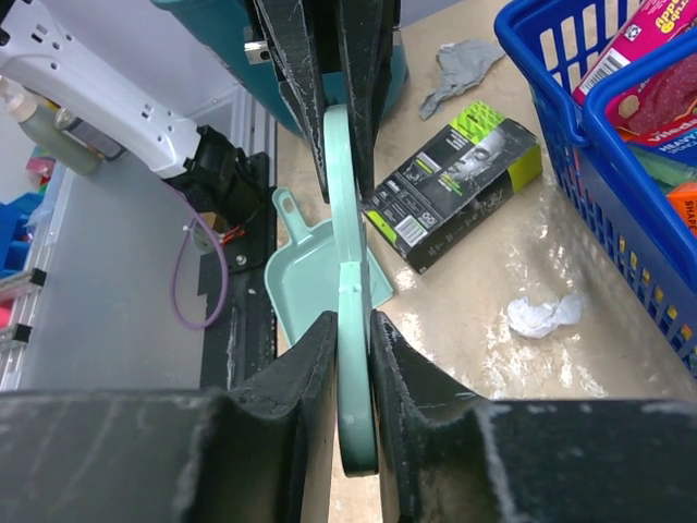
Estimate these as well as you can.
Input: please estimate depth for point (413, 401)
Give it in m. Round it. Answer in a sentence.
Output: The depth of point (413, 401) is 0.08 metres.
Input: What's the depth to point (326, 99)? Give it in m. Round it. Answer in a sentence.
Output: The depth of point (326, 99) is 0.19 metres.
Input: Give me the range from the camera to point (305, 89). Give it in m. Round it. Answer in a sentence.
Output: The distance from the camera to point (305, 89) is 0.17 metres.
